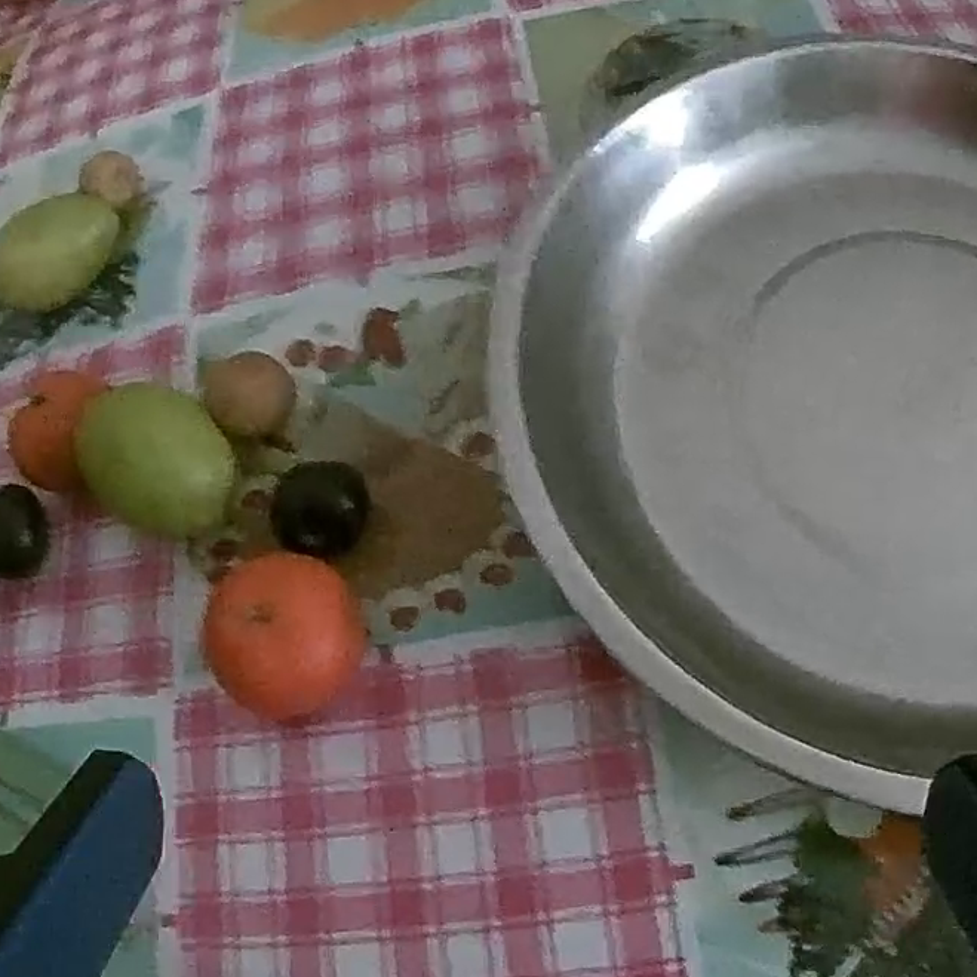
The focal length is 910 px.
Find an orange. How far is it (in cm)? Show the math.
Pixel: (282, 621)
Edges: (225, 575), (340, 690)
Size in the image = √((340 - 225)² + (690 - 575)²) = 163 px
True size ≈ 3.8 cm
Depth = focal length × true size / size in the image = 910 × 3.8 / 163 = 21.2 cm
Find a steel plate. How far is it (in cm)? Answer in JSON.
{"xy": [915, 427], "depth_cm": 22.8}
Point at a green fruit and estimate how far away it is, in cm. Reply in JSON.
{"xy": [150, 448], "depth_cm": 22.1}
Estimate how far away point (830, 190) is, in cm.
26.2
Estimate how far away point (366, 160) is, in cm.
29.8
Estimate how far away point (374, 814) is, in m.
0.205
